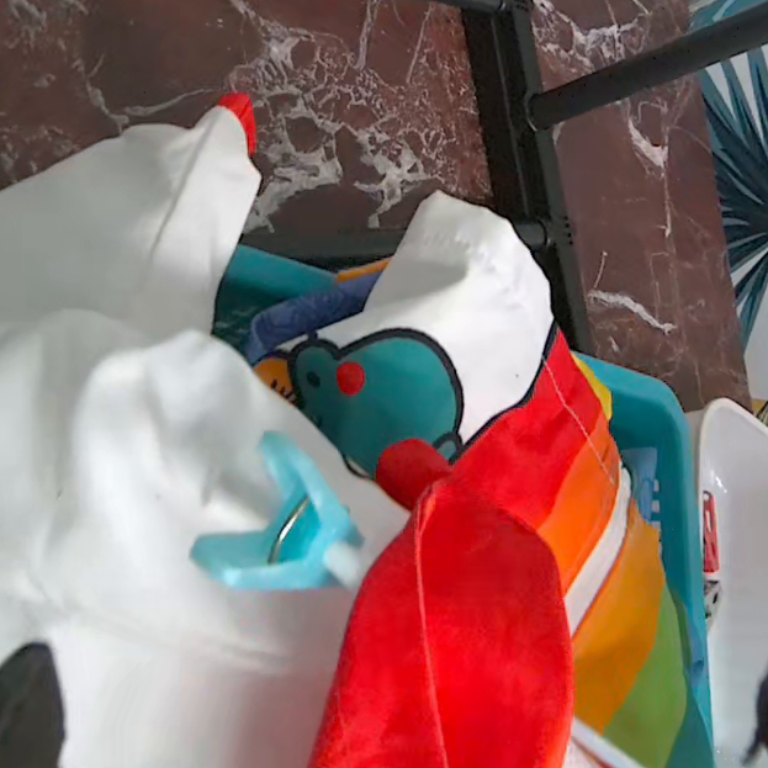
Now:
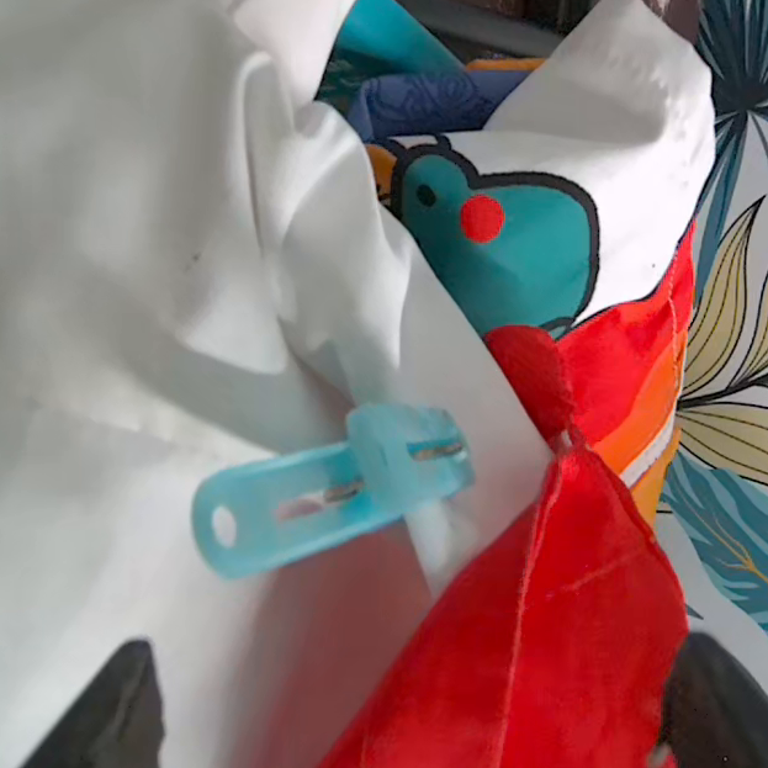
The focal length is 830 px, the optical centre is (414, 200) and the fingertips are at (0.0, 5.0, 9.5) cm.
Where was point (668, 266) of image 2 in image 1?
[538, 374]
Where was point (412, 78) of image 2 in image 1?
[294, 300]
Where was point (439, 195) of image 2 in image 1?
[320, 374]
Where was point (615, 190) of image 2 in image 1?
[451, 325]
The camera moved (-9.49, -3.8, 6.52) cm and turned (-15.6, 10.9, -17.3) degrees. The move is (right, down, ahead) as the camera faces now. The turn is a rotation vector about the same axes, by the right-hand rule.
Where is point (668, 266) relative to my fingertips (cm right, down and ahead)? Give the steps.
In image 1: (538, 374)
Lens distortion: small
Corrected for the turn = (538, 374) rotated by (15.6, -10.9, 17.3) degrees = (358, 152)
Disparity in x = 358 − 668 = -310 px
Pixels from centre = 358 − 414 = -56 px
Depth = (focal length × move right − pixels from centre × move ahead) / disparity = (830 × (-9.49) − (-56) × 6.52) / (-310) = (-7876.7 − (-365.12)) / (-310) = -7511.58 / (-310) = 24.2 cm
Right of the camera = (x − centre x) × depth / focal length = (668 − 414) × 24.2 / 830 = 7.4 cm
Down from the camera = (y − centre y) × depth / focal length = (266 − 200) × 24.2 / 830 = 1.9 cm
Offset = (right, down, depth) − fingertips = (7.4, 1.9, 24.2) − (0.0, 5.0, 9.5) = (7.4, -3.1, 14.7) cm
Would the fingertips close on that exact spot? no
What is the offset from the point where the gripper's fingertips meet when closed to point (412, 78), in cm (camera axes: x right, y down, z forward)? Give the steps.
In image 1: (294, 300)
Lens distortion: small
Corrected for the turn = (294, 300) rotated by (15.6, -10.9, 17.3) degrees = (134, 7)
Disparity in x = 134 − 412 = -278 px
Pixels from centre = 134 − 414 = -280 px
Depth = (focal length × move right − pixels from centre × move ahead) / disparity = (830 × (-9.49) − (-280) × 6.52) / (-278) = (-7876.7 − (-1825.6)) / (-278) = -6051.1 / (-278) = 21.8 cm
Right of the camera ≈ -0.1 cm
Down from the camera ≈ -3.0 cm
Offset = (right, down, depth) − fingertips = (-0.1, -3.0, 21.8) − (0.0, 5.0, 9.5) = (-0.1, -8.0, 12.3) cm
Would the fingertips close on that exact spot? no
